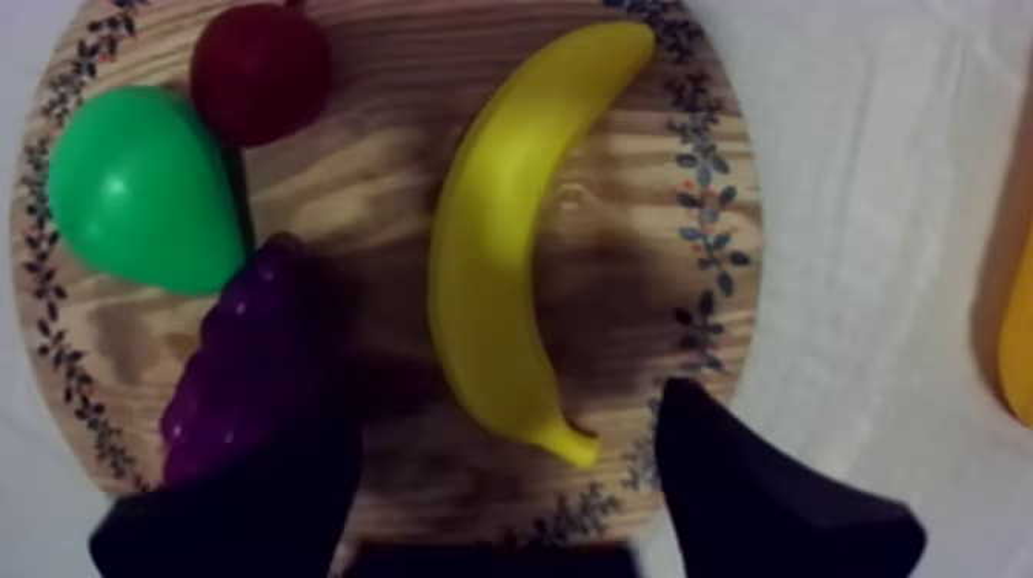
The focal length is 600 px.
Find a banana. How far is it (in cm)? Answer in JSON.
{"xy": [508, 231], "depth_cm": 16.9}
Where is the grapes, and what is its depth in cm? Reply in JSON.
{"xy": [246, 369], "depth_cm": 16.8}
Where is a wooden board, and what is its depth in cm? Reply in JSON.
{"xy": [646, 292], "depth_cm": 20.4}
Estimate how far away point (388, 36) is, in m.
0.190
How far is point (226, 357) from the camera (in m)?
0.167
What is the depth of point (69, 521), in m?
0.214
